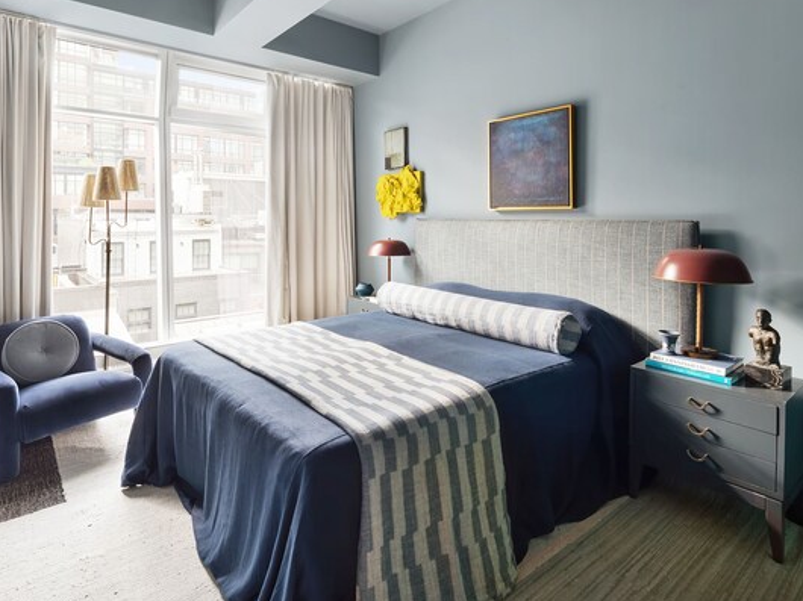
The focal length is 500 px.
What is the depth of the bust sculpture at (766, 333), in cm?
202.9
